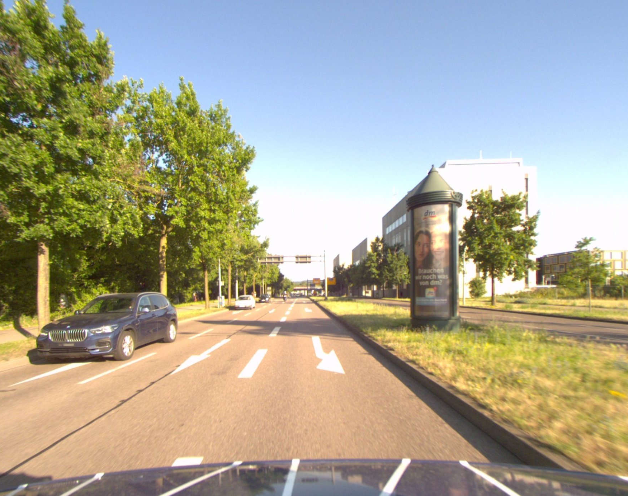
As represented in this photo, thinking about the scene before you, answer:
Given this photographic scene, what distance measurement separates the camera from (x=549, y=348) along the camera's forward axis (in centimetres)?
738

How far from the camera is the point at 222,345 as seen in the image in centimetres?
1033

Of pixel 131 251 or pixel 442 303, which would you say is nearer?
pixel 442 303

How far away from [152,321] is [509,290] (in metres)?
64.6

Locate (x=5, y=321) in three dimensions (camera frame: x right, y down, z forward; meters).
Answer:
(-14.16, 3.36, 13.86)

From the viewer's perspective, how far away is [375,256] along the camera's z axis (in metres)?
67.5

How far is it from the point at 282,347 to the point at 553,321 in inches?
646

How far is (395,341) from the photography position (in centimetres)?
853

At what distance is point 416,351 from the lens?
7.12 metres

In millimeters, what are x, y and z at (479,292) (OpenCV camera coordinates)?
(27048, 7596, 54883)

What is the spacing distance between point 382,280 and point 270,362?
6085cm

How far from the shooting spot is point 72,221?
34.1 ft

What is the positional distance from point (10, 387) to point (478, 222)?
3213cm

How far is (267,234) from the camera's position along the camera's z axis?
4066cm

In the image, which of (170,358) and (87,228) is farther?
(87,228)

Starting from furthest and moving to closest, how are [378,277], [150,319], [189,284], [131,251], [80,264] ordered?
[378,277], [189,284], [131,251], [80,264], [150,319]

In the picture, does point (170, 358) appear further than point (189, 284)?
No

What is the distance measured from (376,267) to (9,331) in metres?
73.0

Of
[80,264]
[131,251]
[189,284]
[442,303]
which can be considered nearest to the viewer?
[442,303]

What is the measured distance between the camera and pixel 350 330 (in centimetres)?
1258

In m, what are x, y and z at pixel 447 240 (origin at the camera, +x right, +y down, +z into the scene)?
(4.00, -0.17, 10.23)

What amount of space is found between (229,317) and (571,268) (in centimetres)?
2226

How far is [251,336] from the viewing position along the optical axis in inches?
480
